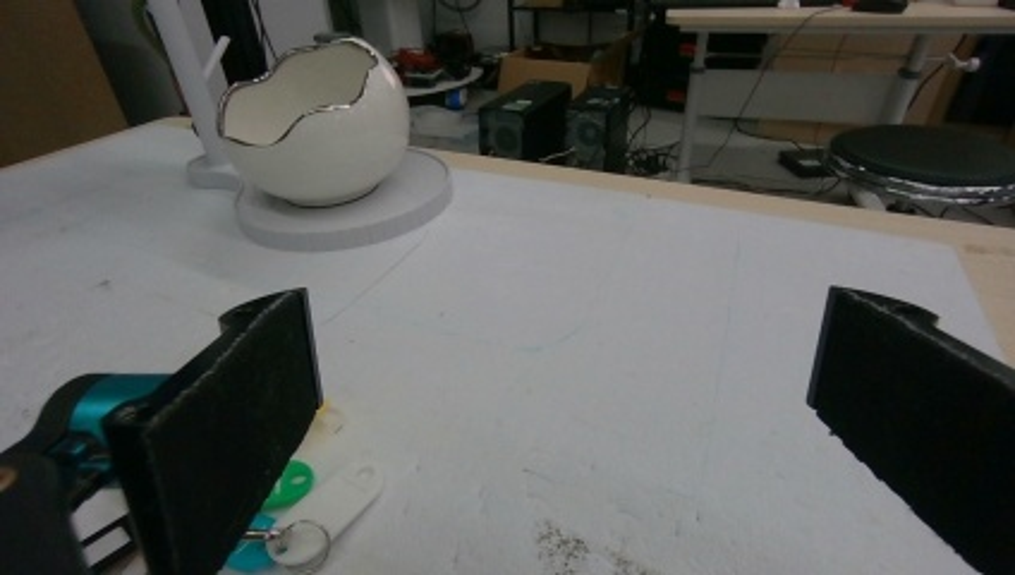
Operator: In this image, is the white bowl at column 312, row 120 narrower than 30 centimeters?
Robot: yes
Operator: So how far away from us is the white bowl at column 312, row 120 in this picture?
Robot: about 320 millimeters
